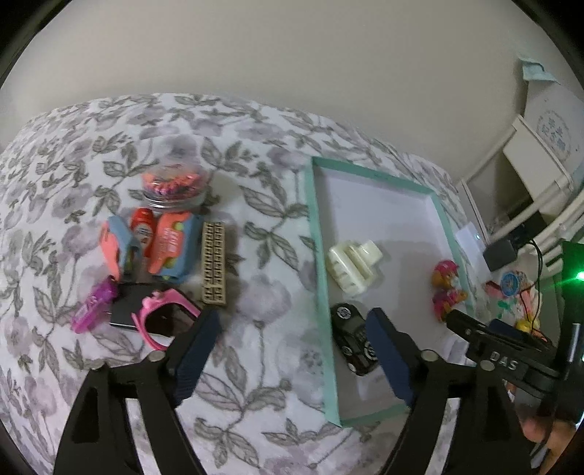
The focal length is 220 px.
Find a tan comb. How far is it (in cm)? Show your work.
Pixel: (214, 267)
Edge pixels: (200, 264), (226, 263)
Span in pixels = √((226 - 200)² + (264 - 263)²) = 26 px
Physical span ≈ 2.2 cm
Depth = focal length · physical span / span in pixels = 220 · 2.2 / 26 = 18.6 cm
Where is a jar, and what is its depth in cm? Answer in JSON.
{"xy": [173, 186], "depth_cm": 17.5}
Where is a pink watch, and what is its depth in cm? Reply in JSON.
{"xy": [161, 314], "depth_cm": 14.6}
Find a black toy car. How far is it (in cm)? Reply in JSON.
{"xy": [352, 338], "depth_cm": 17.4}
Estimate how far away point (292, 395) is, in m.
0.165
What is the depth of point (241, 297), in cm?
19.3
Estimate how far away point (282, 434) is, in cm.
14.5
